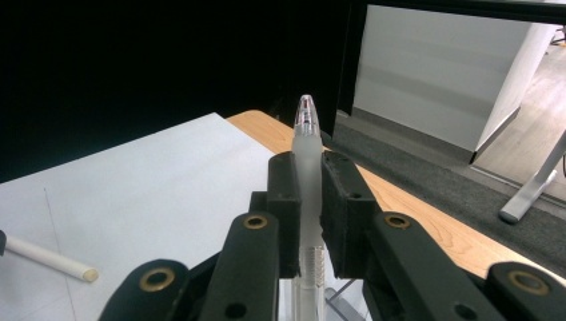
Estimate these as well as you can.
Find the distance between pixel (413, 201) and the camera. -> 15.8 inches
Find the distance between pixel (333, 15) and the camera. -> 45.2 inches
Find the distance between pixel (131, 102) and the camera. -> 37.4 inches
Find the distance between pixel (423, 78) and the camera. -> 58.1 inches
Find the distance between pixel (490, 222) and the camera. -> 46.7 inches
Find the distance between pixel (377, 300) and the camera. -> 2.6 inches
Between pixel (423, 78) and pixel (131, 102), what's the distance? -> 53.0 inches
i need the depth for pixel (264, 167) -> 17.1 inches
